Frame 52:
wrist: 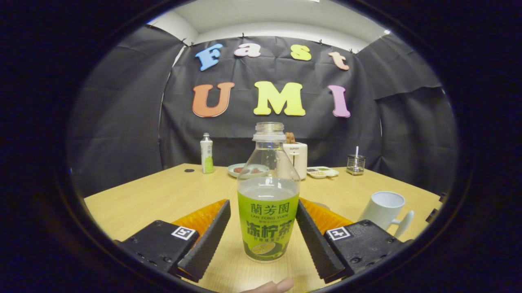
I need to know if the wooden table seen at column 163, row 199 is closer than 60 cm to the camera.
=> Yes.
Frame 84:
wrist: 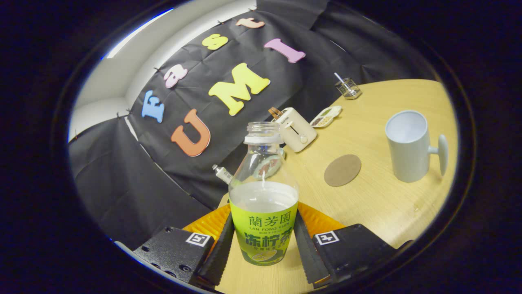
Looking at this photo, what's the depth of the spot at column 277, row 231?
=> 9.0 cm.
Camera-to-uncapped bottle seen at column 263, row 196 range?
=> 9.4 cm.
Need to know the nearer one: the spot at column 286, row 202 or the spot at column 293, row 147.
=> The spot at column 286, row 202.
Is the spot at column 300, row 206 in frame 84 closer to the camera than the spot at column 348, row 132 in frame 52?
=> Yes.
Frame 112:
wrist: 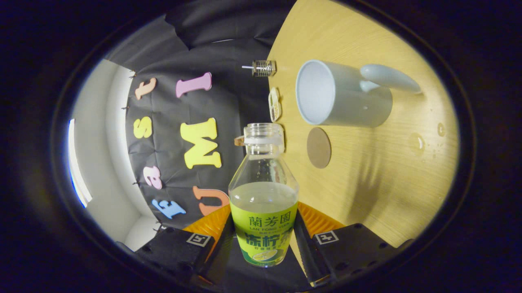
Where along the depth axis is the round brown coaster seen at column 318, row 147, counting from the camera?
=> 27.2 cm.
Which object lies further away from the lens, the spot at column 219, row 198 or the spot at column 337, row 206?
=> The spot at column 219, row 198.
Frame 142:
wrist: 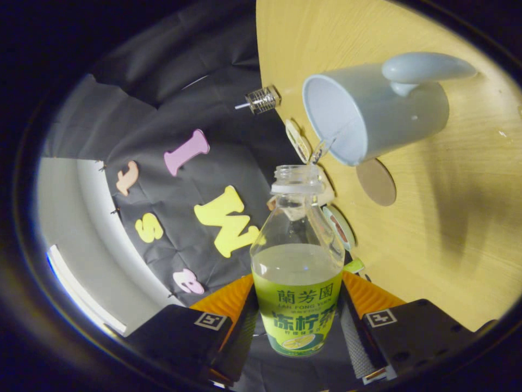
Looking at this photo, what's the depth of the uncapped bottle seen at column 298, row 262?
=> 9.0 cm.
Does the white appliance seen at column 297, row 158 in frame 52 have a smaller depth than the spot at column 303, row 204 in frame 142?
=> No.
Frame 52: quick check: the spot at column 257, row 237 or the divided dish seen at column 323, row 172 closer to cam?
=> The spot at column 257, row 237.
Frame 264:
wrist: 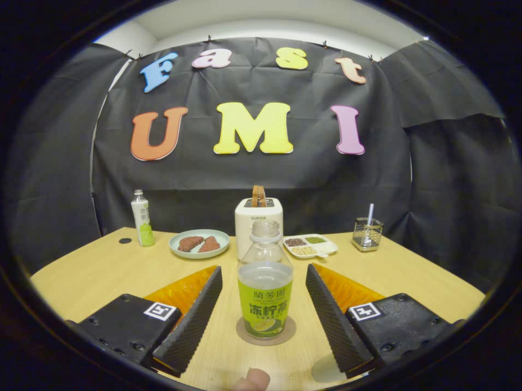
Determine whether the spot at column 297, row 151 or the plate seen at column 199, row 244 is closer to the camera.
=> The plate seen at column 199, row 244.
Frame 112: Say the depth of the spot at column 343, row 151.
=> 19.5 cm.
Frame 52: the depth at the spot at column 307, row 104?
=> 82.0 cm.
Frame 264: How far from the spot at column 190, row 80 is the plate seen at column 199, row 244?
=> 92.4 cm.
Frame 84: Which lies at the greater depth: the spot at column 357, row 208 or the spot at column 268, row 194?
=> The spot at column 357, row 208.
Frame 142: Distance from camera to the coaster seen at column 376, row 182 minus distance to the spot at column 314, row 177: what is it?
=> 14.1 cm.
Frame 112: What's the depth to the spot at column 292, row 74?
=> 35.4 cm.
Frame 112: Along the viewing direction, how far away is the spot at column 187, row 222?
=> 91.1 cm.
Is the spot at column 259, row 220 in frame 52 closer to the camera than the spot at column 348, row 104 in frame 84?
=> Yes.
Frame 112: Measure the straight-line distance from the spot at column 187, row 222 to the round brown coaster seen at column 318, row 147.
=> 136.7 cm.
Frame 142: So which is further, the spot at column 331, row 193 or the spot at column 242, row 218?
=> The spot at column 242, row 218.
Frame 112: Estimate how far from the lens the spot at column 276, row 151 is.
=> 11.2 cm.
